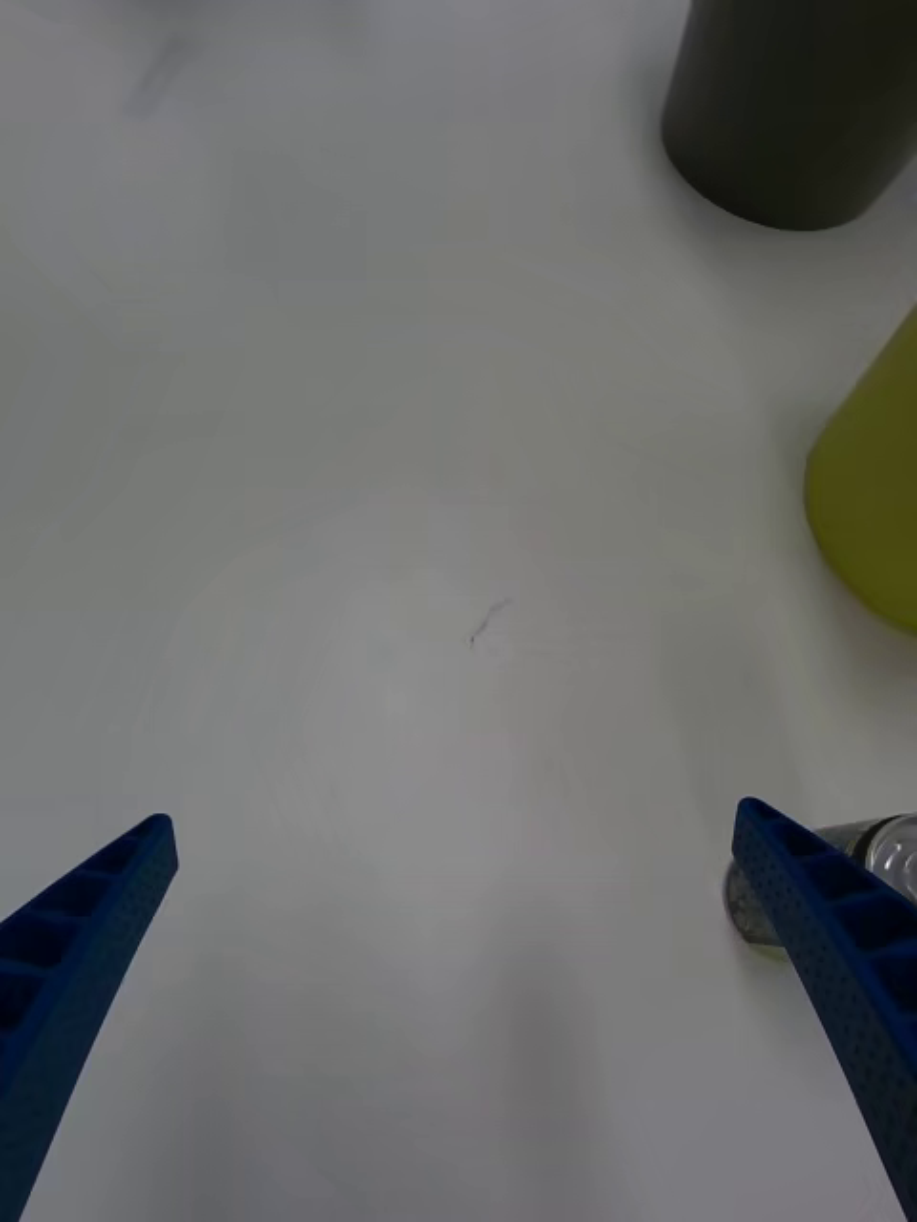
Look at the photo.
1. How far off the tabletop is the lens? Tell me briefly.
The camera is at 12.4 inches.
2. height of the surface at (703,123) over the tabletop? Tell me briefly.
Its height is 1.6 inches.
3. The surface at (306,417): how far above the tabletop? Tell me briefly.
It's 0.0 inches up.
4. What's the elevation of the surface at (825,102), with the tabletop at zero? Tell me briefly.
Its height is 3.3 inches.
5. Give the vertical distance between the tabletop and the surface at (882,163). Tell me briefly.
It's 2.2 inches up.
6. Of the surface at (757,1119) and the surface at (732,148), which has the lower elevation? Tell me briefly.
It's the surface at (757,1119).
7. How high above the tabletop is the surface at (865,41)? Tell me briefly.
It's 4.6 inches up.
